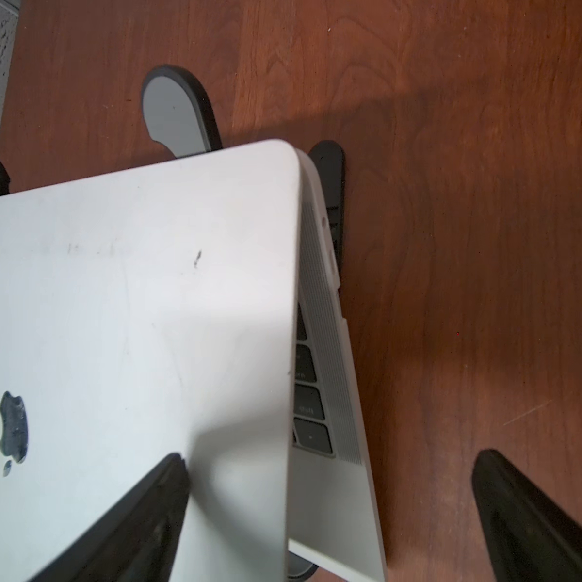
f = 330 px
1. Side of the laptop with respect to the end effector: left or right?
Left
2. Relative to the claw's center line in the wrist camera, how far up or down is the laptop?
18 mm up
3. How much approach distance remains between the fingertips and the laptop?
34 mm
